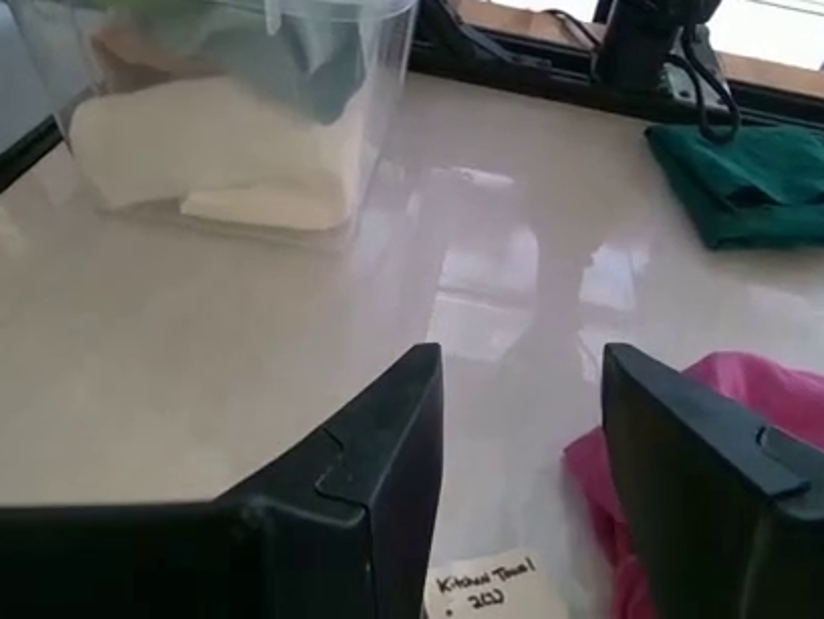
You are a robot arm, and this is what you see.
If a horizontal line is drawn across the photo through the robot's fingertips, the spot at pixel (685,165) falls above it.
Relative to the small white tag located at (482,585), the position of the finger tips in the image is higher.
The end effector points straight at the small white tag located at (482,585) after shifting 5 millimetres left and 140 millimetres down.
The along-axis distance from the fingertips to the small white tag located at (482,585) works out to 83 millimetres.
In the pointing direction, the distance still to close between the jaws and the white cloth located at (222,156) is 222 millimetres.
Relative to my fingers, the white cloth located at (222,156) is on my left.
